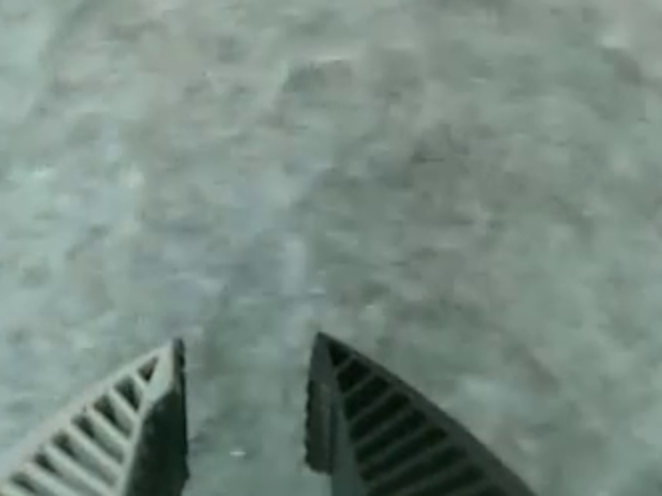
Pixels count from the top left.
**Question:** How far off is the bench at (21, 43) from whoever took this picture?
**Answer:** Close to 15.7 centimeters.

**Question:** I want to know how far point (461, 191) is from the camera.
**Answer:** 16.1 centimeters, roughly.

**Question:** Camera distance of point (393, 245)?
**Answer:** Estimated at 15.8 centimeters.

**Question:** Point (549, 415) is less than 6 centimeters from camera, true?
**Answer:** no

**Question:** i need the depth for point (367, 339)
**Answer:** Maybe 15.3 centimeters.

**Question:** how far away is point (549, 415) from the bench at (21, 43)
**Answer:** Looks like 11.2 centimeters.

